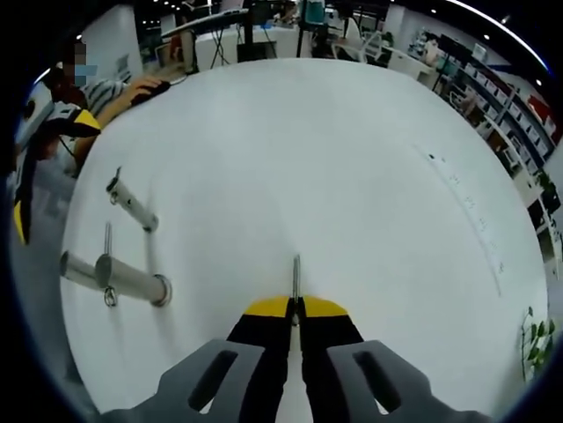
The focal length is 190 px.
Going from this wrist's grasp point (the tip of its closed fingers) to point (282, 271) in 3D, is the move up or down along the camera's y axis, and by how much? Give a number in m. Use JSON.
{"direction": "up", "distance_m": 0.021}

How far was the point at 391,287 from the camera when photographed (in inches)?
5.02

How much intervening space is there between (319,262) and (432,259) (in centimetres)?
11.7

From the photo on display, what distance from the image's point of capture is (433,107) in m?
0.375

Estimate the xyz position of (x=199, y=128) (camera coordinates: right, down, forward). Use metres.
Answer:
(-0.122, -0.116, 0.208)

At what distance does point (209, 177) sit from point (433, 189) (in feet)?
0.858

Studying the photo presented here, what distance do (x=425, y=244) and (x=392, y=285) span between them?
6.0cm

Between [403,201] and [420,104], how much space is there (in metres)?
0.419

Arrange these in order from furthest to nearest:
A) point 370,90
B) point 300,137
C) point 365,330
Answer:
point 370,90 > point 300,137 > point 365,330

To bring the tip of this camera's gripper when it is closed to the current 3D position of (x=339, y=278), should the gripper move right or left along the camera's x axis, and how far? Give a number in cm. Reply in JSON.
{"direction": "right", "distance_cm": 3.2}

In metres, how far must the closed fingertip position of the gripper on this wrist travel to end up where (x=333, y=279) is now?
0.032

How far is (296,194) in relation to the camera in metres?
0.164

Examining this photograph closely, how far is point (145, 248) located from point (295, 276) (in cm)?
13.2

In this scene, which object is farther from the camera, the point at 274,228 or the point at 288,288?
the point at 274,228

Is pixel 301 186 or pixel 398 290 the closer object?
pixel 398 290

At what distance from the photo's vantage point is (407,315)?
0.116 metres

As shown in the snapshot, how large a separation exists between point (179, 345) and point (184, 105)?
0.341 meters

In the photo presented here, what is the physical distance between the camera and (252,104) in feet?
0.790

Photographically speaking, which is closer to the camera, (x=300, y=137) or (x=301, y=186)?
(x=301, y=186)

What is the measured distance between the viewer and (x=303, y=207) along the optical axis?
15.8 cm

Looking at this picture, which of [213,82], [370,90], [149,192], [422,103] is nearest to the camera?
[149,192]

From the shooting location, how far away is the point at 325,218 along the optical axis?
0.154 meters

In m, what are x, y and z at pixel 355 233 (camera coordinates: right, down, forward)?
(0.054, 0.015, 0.149)

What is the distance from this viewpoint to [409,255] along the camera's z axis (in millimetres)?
142

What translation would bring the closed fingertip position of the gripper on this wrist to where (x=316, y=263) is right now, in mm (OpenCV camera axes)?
(15, -26, 9)

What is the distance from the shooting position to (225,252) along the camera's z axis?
13.3 centimetres

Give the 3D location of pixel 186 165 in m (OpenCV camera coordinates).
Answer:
(-0.113, -0.054, 0.174)
